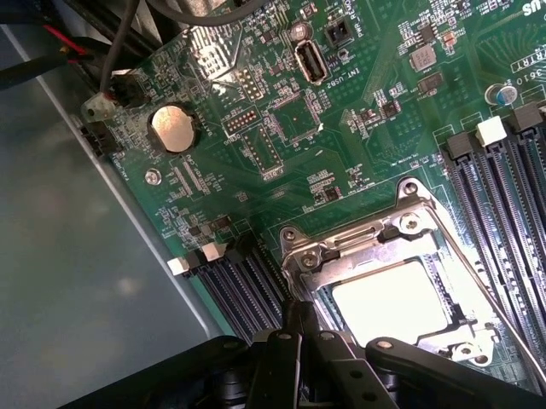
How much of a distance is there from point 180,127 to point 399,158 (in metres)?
0.092

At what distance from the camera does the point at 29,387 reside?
100mm

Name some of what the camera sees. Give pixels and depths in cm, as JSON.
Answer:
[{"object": "green motherboard", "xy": [341, 112], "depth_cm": 13.2}, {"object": "dark metal-framed socket", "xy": [359, 248], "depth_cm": 14.6}, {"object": "cpu", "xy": [399, 301], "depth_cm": 14.9}]

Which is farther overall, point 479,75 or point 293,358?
point 479,75

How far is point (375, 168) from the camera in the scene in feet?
0.451

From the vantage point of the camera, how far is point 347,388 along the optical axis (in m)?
0.077

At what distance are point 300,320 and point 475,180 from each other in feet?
0.281

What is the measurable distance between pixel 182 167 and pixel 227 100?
1.51 inches

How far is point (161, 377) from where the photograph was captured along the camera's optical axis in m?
0.084

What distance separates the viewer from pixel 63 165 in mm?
141

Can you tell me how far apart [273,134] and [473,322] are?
123 mm

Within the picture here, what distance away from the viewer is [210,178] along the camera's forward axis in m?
0.155

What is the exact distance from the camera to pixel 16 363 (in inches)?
3.93

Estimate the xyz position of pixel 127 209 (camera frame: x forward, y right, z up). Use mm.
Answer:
(163, -71, 0)

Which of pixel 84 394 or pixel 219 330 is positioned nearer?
pixel 84 394

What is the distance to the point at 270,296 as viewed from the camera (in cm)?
16.9

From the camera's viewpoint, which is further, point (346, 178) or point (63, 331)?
point (346, 178)

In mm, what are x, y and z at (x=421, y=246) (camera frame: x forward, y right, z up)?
(138, 61, -16)
